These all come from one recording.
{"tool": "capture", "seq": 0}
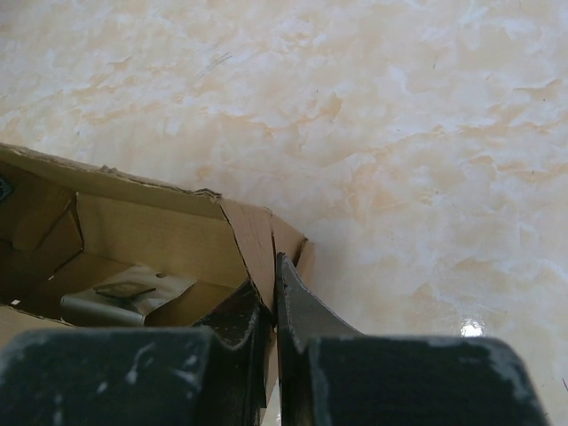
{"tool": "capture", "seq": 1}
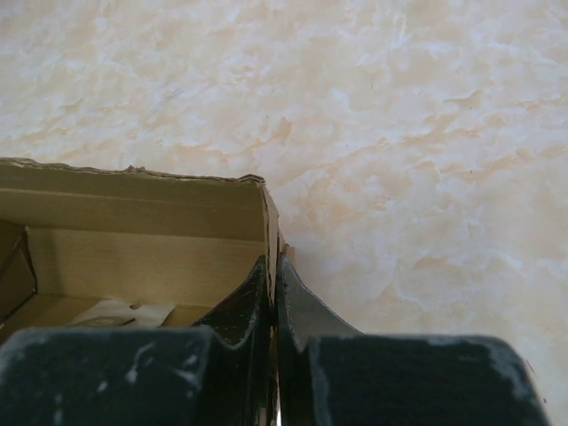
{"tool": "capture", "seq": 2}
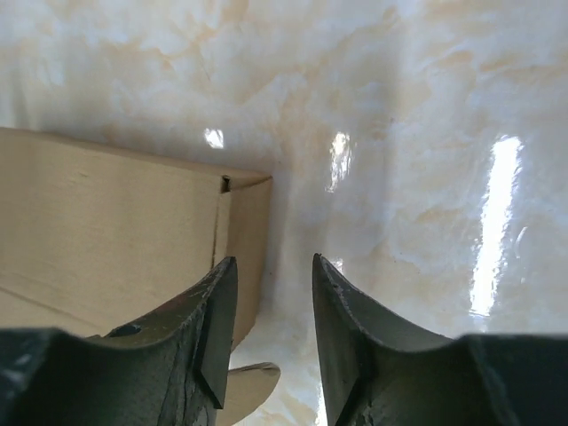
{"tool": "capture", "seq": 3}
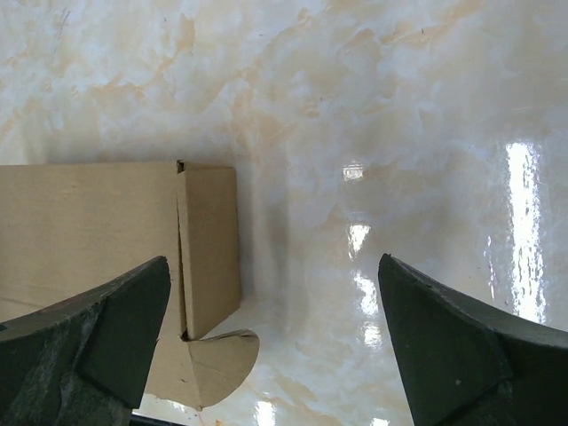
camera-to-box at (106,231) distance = 7.6 inches
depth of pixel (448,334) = 3.5 inches
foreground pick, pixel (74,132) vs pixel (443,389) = pixel (443,389)
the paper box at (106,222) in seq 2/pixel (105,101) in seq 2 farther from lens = pixel (105,101) in seq 2
